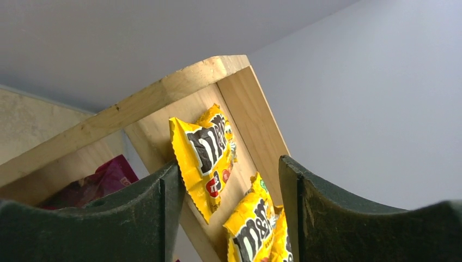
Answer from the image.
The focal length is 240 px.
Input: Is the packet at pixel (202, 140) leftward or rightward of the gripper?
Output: The packet at pixel (202, 140)? left.
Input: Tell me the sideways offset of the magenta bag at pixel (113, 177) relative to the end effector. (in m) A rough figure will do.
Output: 0.15 meters to the left.
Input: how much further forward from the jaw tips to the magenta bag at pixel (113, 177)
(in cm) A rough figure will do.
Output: 6 centimeters along the approach axis.
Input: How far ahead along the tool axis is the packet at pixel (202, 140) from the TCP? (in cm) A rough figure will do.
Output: That'd be 1 centimeter.
